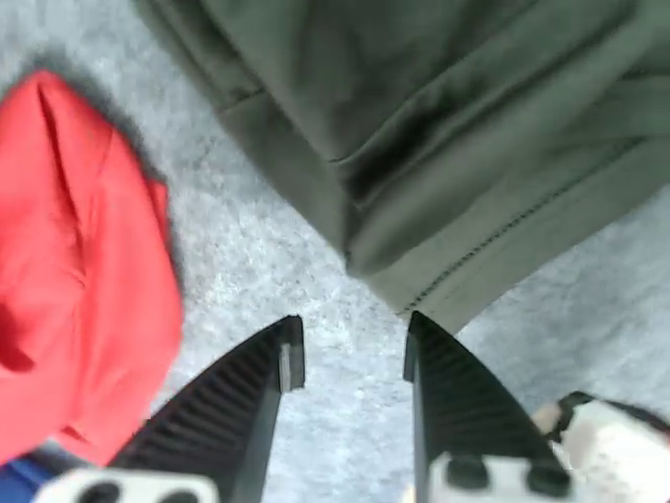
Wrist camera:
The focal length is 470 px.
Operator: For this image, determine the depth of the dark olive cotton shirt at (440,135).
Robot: 135 millimetres
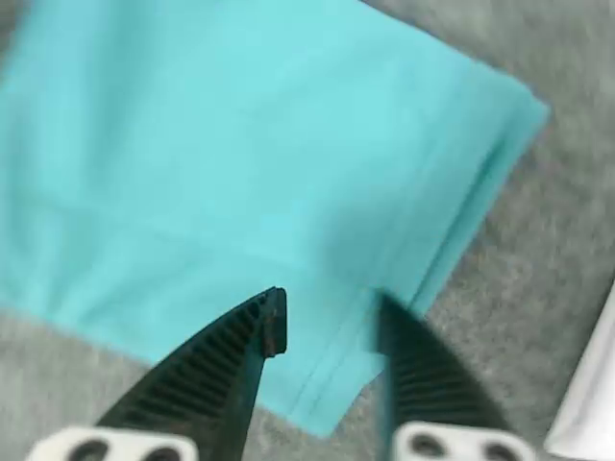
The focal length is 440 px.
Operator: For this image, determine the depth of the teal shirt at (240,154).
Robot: 175 millimetres
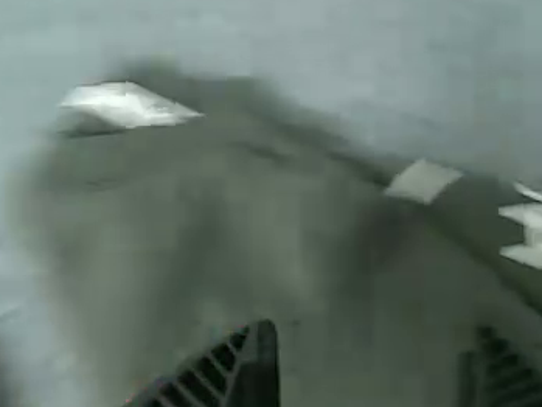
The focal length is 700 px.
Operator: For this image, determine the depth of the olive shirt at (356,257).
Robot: 201 millimetres
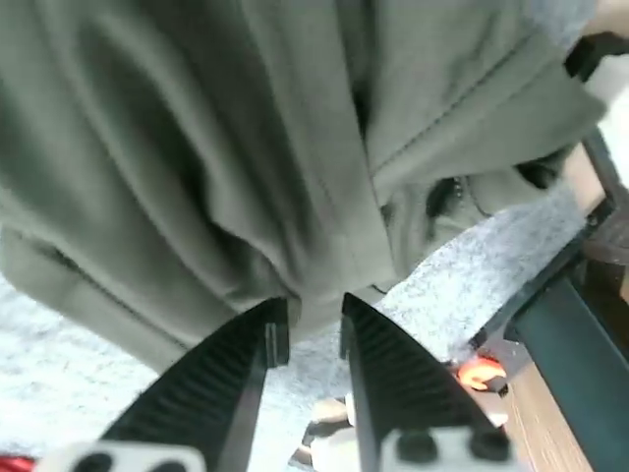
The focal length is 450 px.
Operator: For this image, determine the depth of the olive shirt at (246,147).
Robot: 127 millimetres
